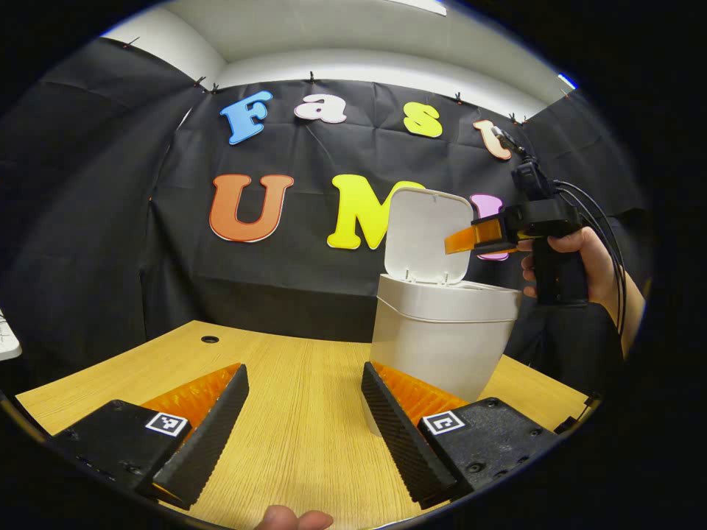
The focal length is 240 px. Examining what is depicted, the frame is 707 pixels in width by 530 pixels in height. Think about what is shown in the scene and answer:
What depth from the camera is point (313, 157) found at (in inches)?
30.28

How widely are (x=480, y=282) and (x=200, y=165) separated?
1.17 m

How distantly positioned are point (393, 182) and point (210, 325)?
840mm

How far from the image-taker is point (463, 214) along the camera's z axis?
42.5cm

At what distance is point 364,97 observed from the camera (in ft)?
2.64

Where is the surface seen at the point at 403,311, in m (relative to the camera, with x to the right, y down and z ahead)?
(0.059, 0.060, 0.262)

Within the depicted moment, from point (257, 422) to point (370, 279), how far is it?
23.04 inches

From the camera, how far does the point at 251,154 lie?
73.1 centimetres

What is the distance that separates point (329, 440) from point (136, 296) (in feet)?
2.59

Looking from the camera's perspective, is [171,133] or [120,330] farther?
[171,133]

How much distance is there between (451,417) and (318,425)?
1.055 ft

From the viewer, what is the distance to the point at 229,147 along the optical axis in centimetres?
71.3

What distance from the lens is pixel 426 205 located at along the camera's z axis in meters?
0.41

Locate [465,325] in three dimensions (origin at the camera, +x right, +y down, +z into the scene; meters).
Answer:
(0.133, 0.077, 0.245)

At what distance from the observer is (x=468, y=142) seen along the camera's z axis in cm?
86.2

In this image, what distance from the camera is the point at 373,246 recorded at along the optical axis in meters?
0.78

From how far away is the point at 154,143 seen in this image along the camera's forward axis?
0.52 metres

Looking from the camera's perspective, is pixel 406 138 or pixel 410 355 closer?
pixel 410 355

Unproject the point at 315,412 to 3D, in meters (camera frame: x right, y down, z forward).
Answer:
(-0.051, 0.286, 0.325)

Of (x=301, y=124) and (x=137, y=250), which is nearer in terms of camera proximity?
(x=137, y=250)

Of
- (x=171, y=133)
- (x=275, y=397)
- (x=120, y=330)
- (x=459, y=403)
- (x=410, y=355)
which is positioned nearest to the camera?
(x=459, y=403)

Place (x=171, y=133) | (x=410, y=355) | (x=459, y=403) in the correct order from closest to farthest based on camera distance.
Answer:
1. (x=459, y=403)
2. (x=410, y=355)
3. (x=171, y=133)

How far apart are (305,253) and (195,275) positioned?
0.39m
